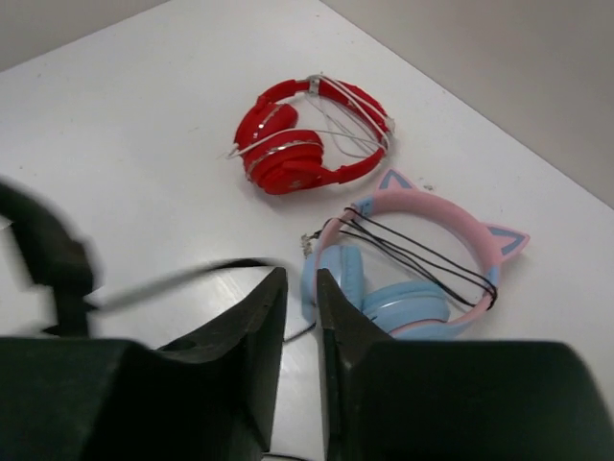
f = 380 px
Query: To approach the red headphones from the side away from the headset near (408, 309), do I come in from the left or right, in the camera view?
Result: left
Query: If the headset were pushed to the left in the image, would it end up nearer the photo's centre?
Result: yes
